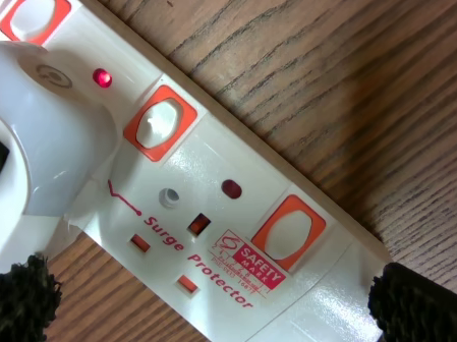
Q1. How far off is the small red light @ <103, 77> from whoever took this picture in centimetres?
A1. ~10.6 centimeters

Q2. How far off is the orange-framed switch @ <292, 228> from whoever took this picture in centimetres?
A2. ~10.5 centimeters

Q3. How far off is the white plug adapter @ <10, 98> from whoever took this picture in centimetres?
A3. ~7.7 centimeters

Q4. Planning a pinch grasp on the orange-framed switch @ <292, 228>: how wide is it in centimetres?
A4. ~2.0 centimeters

